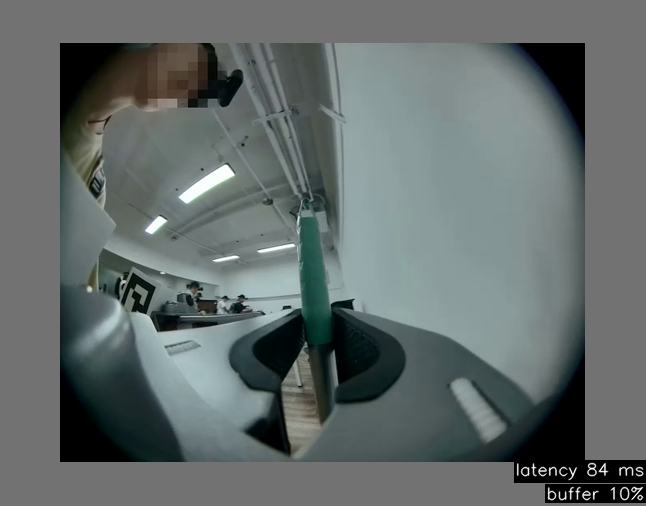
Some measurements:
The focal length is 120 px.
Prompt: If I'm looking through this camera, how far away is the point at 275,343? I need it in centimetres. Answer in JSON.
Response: {"answer_cm": 6.5}

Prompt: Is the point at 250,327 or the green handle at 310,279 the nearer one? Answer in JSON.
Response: {"answer": "point at 250,327"}

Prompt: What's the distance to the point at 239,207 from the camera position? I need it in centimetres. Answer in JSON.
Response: {"answer_cm": 244.5}

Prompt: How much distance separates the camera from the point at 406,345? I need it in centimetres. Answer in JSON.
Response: {"answer_cm": 4.5}

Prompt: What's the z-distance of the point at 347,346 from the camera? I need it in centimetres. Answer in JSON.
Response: {"answer_cm": 7.6}

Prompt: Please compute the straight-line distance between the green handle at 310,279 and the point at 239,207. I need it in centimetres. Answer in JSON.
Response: {"answer_cm": 312.9}

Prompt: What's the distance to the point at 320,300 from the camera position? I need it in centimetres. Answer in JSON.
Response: {"answer_cm": 9.6}

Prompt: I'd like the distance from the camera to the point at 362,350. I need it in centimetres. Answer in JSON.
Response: {"answer_cm": 6.1}

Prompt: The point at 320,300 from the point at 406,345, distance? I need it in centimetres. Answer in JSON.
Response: {"answer_cm": 6.8}

